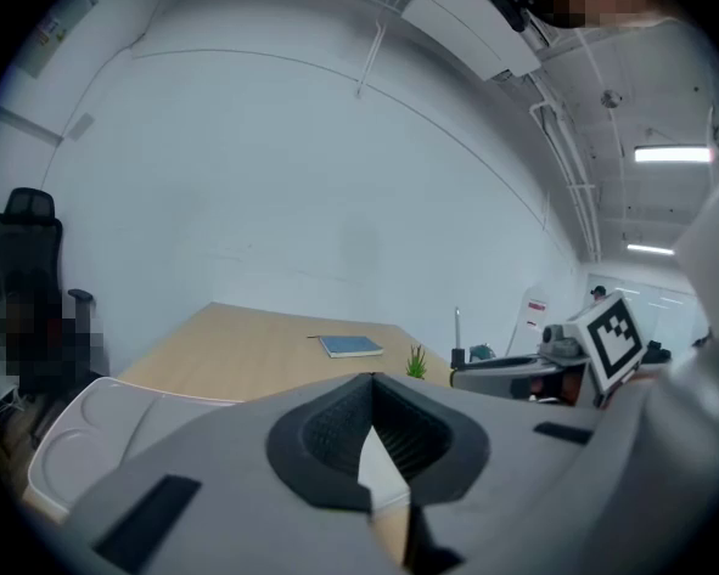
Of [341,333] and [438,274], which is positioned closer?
[341,333]

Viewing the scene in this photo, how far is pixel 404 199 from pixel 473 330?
1181 millimetres

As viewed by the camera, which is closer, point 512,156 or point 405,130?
point 405,130

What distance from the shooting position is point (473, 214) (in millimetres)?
1125

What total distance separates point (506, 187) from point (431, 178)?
0.925m

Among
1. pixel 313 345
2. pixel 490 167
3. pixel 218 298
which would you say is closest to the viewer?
pixel 313 345

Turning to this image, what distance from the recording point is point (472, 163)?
3.438ft

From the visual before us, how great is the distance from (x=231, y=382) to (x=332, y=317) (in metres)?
0.618

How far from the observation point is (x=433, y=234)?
3.414 feet

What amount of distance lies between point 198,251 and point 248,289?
0.294 m

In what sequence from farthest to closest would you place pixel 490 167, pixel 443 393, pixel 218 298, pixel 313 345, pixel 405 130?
pixel 490 167
pixel 405 130
pixel 218 298
pixel 313 345
pixel 443 393

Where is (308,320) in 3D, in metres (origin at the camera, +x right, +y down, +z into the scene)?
(-0.241, 0.156, 0.847)

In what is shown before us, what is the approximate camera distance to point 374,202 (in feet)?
2.915

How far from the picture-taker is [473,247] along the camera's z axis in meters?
1.177

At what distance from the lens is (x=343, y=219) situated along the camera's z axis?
2.816 feet

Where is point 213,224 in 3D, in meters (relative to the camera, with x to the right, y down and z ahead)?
(-0.652, -0.273, 0.671)

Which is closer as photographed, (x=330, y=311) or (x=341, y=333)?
(x=341, y=333)

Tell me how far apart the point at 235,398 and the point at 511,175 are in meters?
2.277

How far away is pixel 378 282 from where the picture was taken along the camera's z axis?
986mm

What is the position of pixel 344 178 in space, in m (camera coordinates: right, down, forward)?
(-0.076, -0.541, 0.818)

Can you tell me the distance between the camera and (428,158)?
0.935 meters

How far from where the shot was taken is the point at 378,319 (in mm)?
1033

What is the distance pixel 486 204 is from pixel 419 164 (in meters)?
0.669
